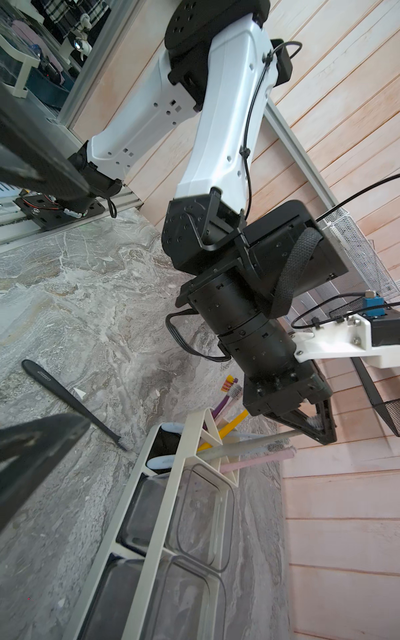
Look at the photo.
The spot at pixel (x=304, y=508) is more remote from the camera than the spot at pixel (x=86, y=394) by one hundred seventy-five millimetres.
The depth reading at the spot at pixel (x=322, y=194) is six hundred fifty-seven millimetres.
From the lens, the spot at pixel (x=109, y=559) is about two hundred fifty-three millimetres away.
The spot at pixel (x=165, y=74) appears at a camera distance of two hundred ninety-seven millimetres.
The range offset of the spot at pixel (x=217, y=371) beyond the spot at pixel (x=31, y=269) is two hundred ten millimetres.
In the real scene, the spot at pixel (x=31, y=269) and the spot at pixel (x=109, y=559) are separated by four hundred nine millimetres, point to point.
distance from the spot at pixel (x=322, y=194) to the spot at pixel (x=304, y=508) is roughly eight hundred fourteen millimetres
